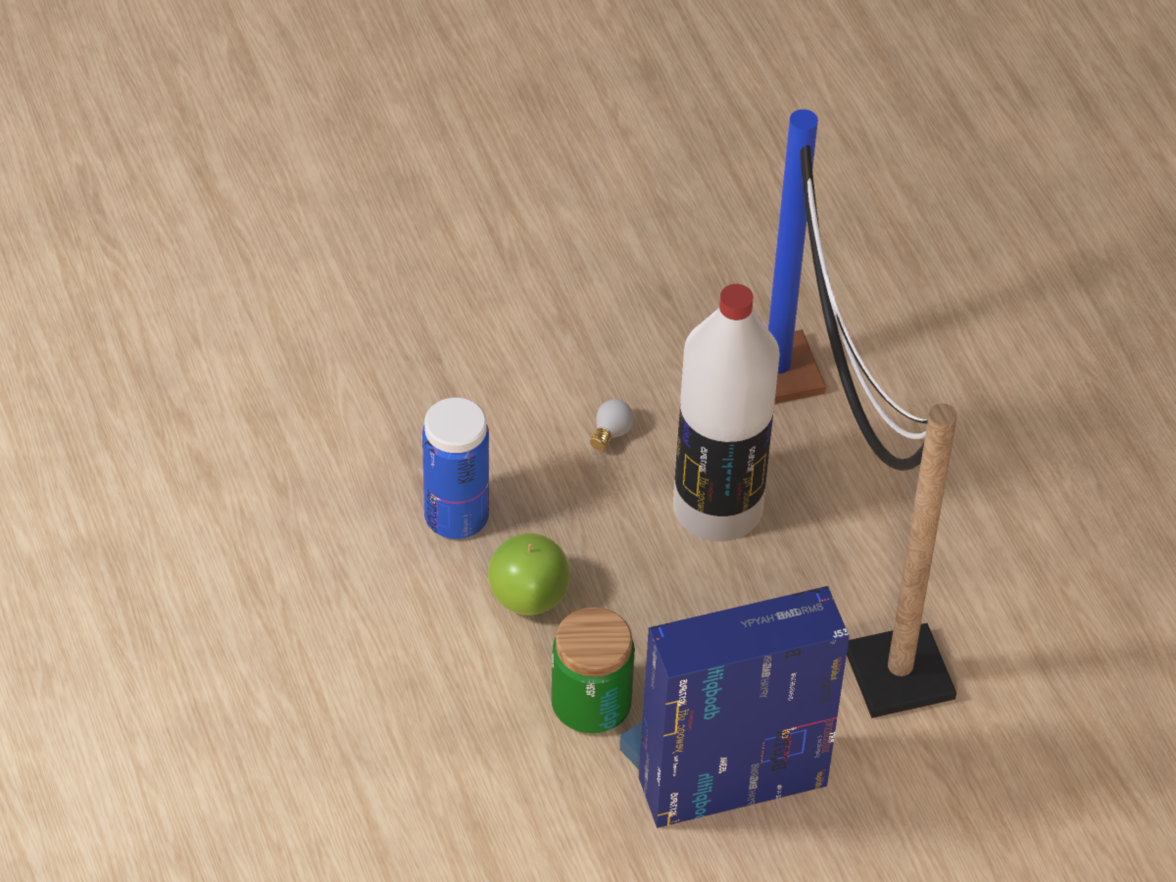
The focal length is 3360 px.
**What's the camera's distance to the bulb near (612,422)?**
330 centimetres

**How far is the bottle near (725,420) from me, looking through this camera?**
311 centimetres

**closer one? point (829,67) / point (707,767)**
Point (707,767)

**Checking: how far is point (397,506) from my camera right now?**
327 centimetres

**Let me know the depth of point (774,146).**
358 centimetres

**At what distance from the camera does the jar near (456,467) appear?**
315 centimetres

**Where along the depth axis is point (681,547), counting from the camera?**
325 centimetres

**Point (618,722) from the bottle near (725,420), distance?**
30 centimetres

